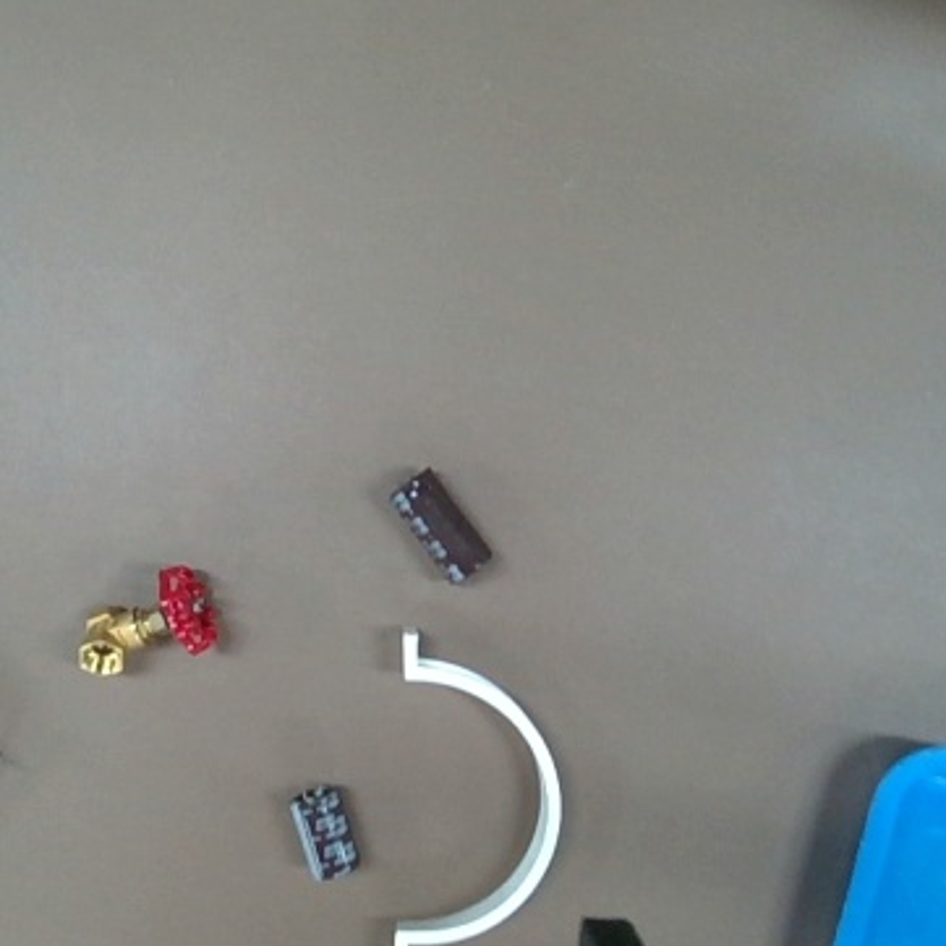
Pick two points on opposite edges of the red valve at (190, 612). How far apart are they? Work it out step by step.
Actual size: about 5.0 cm
Edges: (168, 567), (208, 649)
Size in pixels = sqrt((208 - 168)^2 + (649 - 567)^2) = 91 px
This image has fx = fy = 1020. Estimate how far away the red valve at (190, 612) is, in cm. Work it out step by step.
Distance = focal length * actual size / size in pixels = 1020 * 5.0 / 91 = 56.0 cm
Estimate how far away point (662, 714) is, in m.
0.584
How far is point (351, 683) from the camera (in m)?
0.590
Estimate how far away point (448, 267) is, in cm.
56.6
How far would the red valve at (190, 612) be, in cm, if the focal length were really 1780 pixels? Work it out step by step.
Distance = focal length * actual size / size in pixels = 1780 * 5.0 / 91 = 97.8 cm
